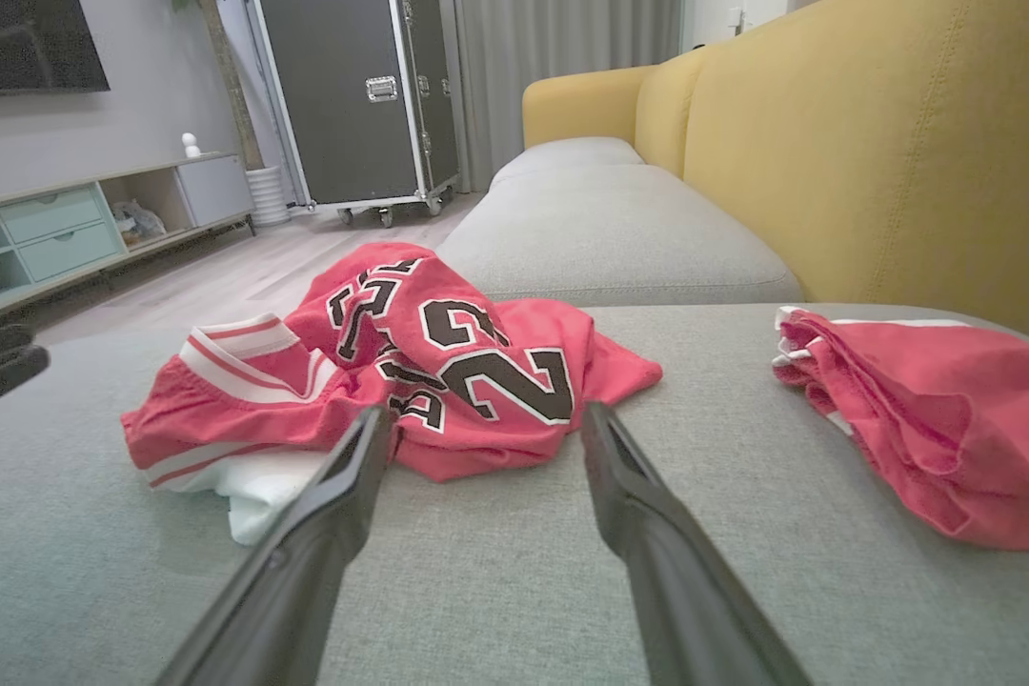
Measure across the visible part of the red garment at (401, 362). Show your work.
Physical size ~ 27.6 cm
Edge pixels: (159, 371), (632, 354)
Size in the image = sqrt((632 - 159)**2 + (371 - 354)**2) = 473 px
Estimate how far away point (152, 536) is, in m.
0.242
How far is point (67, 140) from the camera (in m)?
2.142
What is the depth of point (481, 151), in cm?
349.4
